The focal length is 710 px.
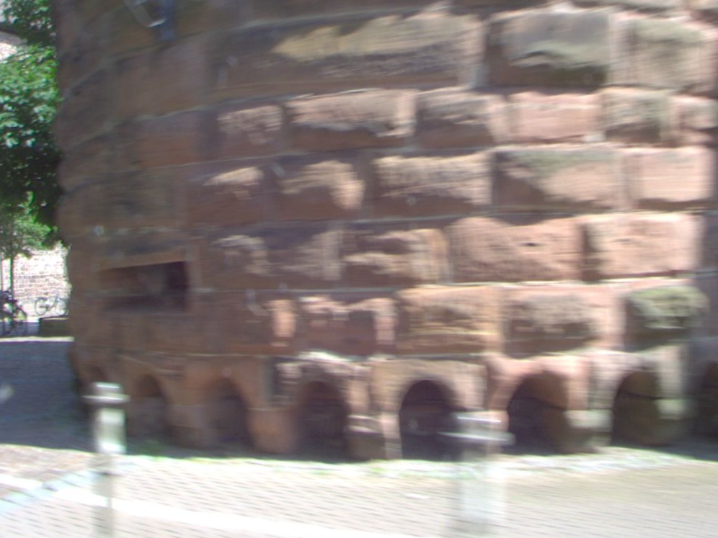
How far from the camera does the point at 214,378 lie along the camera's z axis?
4995mm

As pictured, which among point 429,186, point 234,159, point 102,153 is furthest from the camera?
point 102,153

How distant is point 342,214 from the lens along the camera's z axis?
460 centimetres

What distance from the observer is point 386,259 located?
4.52m

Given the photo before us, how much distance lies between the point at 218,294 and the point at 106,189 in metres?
1.38

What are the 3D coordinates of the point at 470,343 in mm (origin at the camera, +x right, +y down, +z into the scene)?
(712, 457, 4507)

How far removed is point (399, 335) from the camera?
4.58 metres

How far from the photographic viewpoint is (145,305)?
5.56 meters

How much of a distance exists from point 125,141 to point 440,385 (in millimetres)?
2950

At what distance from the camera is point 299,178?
4.64 metres

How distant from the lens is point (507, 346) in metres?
4.55

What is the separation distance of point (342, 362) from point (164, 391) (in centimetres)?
187

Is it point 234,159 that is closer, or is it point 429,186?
point 429,186

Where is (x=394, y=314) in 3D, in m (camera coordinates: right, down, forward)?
(0.23, 0.28, 4.56)

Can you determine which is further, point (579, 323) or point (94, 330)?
point (94, 330)

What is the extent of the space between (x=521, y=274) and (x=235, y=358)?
79.0 inches

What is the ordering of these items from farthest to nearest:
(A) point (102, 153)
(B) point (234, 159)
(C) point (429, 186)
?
(A) point (102, 153)
(B) point (234, 159)
(C) point (429, 186)

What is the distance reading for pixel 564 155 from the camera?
4559mm

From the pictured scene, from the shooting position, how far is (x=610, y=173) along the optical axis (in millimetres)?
4631

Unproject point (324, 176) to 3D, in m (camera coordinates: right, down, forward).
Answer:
(-0.22, -0.57, 4.57)

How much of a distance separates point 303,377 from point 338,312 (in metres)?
0.48

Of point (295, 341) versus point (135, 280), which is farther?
point (135, 280)

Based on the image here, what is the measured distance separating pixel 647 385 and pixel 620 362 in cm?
40
